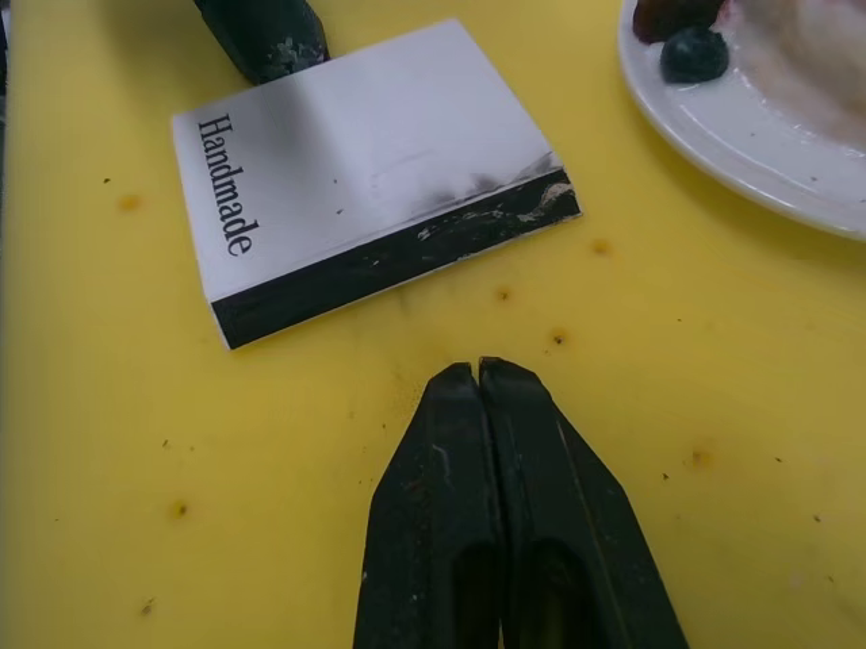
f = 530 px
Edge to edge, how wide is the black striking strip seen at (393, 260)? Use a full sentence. From the image, the width of the black striking strip seen at (393, 260) is estimated at 0.010 m.
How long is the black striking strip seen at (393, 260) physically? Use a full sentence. Based on the photo, the length of the black striking strip seen at (393, 260) is estimated at 0.084 m.
